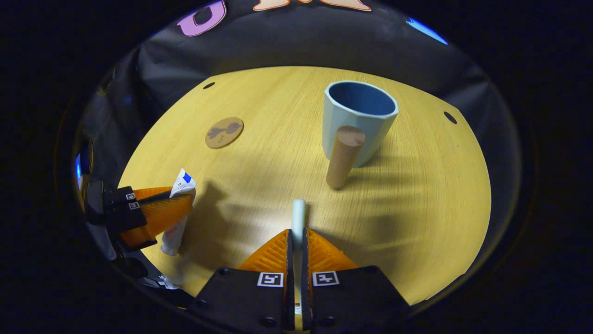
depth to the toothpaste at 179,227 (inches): 5
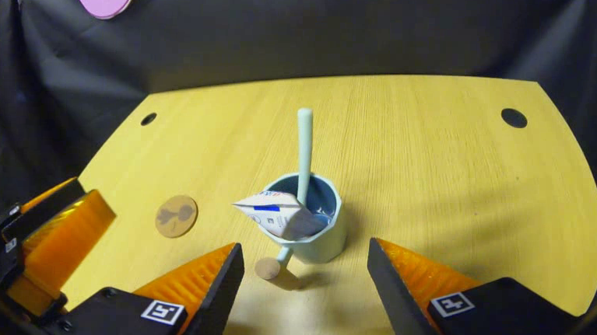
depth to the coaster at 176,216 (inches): 14
